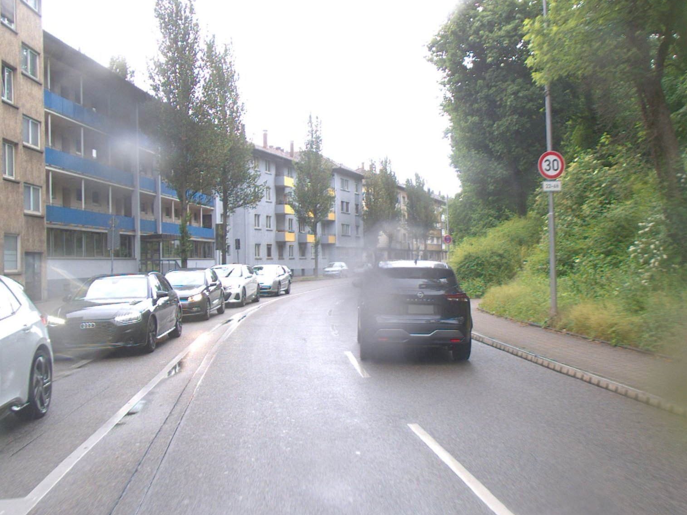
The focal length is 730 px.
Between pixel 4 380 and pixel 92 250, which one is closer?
pixel 4 380

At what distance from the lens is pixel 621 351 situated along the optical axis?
38.4ft

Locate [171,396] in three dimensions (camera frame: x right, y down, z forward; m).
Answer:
(-2.08, 1.61, 8.98)

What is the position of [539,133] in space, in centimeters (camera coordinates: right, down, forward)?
(1179, -715, 4370)

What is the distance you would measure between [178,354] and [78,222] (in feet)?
91.5

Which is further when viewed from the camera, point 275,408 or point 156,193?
point 156,193

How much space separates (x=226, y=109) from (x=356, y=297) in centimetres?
3188

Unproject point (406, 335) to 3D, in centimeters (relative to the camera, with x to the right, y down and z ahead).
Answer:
(95, 111, 1095)

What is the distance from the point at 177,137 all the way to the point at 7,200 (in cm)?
1302

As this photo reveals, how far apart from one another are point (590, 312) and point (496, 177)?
93.7ft

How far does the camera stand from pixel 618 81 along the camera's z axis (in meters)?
14.8

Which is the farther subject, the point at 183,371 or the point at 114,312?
the point at 114,312

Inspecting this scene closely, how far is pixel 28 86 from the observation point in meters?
30.5

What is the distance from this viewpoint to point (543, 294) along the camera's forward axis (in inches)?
723

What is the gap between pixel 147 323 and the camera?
13086mm

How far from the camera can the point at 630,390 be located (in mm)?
8870

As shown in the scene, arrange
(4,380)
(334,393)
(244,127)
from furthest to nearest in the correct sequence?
(244,127), (334,393), (4,380)

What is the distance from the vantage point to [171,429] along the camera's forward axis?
7.15m

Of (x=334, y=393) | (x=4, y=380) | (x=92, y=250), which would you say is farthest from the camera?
(x=92, y=250)

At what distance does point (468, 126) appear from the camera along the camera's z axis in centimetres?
4217

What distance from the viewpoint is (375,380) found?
35.0 ft

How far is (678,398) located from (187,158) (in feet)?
117

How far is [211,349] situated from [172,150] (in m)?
28.1
